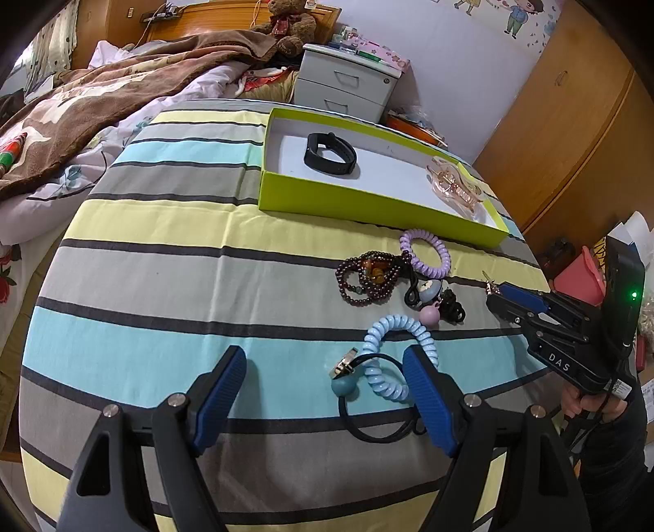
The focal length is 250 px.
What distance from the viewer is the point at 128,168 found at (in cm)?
17.0

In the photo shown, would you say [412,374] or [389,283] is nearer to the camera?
[412,374]

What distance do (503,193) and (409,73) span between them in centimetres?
81.7

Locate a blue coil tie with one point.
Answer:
(373, 339)

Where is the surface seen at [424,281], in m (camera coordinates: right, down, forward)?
(0.082, 0.000, 0.193)

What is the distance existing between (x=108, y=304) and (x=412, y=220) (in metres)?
0.24

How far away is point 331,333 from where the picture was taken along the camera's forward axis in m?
0.15

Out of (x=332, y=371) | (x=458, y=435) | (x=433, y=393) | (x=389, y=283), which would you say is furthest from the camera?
(x=389, y=283)

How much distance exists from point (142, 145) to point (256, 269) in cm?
21.6

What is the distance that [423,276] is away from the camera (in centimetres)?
19.5

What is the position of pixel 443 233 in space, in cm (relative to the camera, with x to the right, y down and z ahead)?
(11.8, -4.7, 22.4)

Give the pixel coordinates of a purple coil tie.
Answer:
[427, 256]

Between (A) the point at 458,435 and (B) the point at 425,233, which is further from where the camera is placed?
(B) the point at 425,233

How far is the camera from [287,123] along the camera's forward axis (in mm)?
249

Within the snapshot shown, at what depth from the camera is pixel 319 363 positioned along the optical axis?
0.13 m

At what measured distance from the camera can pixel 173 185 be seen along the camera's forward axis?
0.566 feet

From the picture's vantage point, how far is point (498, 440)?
0.06 meters

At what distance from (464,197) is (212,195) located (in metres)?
0.27

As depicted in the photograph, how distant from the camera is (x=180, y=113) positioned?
24.8 centimetres
